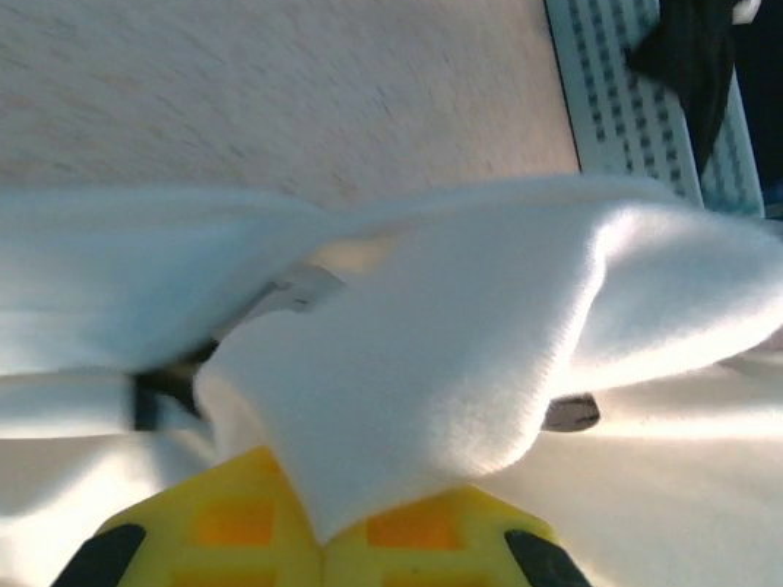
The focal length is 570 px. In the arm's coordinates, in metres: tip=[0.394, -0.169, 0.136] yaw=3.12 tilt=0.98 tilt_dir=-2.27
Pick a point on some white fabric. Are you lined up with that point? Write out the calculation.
White fabric: at (498, 298)
Where the gripper would land if lowered straight down: (69, 429)
Error right in the picture ≈ 0.001 m
Error up in the picture ≈ 0.023 m
Picture right, in the arm's axes = (cos(yaw), sin(yaw)) = (cos(3.12), sin(3.12)) = (-1.000, 0.022)
Picture up, in the arm's axes = (-sin(yaw), cos(yaw)) = (-0.022, -1.000)
Move = error right × picture right + error up × picture up = 0.001 × (-1.000, 0.022) + 0.023 × (-0.022, -1.000) = (-0.002, -0.023) m
New position = tip + move = (0.394, -0.169) + (-0.002, -0.023) = (0.392, -0.192) m
Distance to move = √((-0.002)² + (-0.023)²) = 0.023 m
Lined up (within 0.02 m)? 0.023 ≥ 0.02, so no
